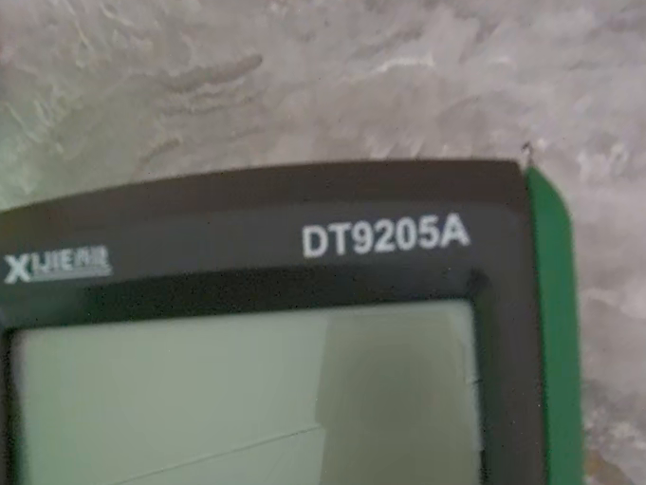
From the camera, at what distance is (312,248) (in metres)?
0.080

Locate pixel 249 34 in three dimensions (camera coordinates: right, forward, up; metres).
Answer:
(-0.013, 0.115, 0.032)

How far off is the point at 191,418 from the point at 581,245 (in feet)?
0.217

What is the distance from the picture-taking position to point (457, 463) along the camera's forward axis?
0.076 metres

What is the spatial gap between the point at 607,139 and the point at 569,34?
0.017 m

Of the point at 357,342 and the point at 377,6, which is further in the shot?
the point at 377,6

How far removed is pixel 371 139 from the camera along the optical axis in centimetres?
11.0

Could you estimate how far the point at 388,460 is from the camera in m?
0.077

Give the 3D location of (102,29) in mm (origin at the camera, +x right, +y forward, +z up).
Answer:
(-40, 118, 34)

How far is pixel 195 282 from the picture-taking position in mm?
82

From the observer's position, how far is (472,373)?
7.7 cm

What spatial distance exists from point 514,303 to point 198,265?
39 mm

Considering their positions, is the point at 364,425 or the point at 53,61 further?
the point at 53,61

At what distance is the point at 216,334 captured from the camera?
0.081 meters

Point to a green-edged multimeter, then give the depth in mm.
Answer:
(256,455), 79 mm

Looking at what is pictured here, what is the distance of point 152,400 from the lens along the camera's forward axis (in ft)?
0.267

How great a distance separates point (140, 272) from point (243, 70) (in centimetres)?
4.5
